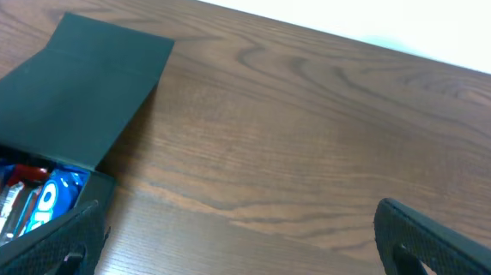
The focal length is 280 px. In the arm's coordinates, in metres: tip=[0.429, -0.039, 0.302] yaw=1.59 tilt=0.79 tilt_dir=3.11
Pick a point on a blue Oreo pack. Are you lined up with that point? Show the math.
Blue Oreo pack: at (61, 189)
Going straight down, the gripper lands at: (225, 224)
Offset right in the image ≈ -0.187 m
Offset up in the image ≈ 0.036 m
Image right, in the arm's axes = (cos(yaw), sin(yaw)) = (cos(1.59), sin(1.59)) = (-0.019, 1.000)
Image up, in the arm's axes = (-sin(yaw), cos(yaw)) = (-1.000, -0.019)
Move = offset right * image right + offset up * image up = -0.187 * (-0.019, 1.000) + 0.036 * (-1.000, -0.019) = (-0.032, -0.188) m
New position = tip + move = (0.429, -0.039) + (-0.032, -0.188) = (0.397, -0.227) m
Distance to move = sqrt((-0.032)^2 + (-0.188)^2) = 0.191 m
Lined up (within 0.02 m)? 0.191 >= 0.02, so no
